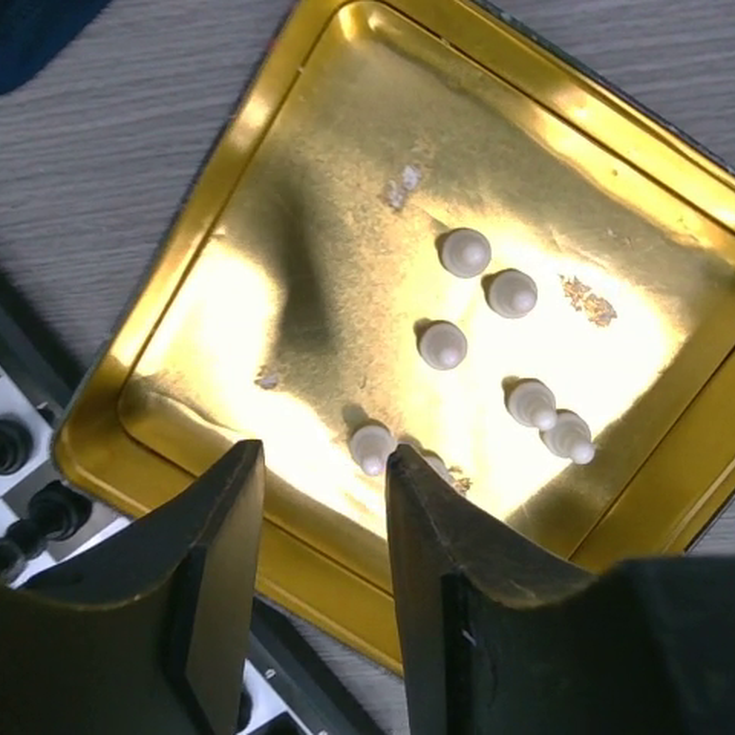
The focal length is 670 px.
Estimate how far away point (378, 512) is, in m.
0.241
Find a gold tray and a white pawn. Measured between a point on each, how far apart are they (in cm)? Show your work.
Gold tray: pixel (424, 126), depth ≈ 21.3 cm
White pawn: pixel (568, 440), depth ≈ 21.5 cm
Gap in the image plane ≈ 11.2 cm
Depth gap = 21.5 − 21.3 = 0.2 cm
Total distance = √(gap in the image plane² + depth gap²) = √(11.2² + 0.2²) = 11.2 cm
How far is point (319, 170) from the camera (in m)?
0.218
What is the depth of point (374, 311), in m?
0.226
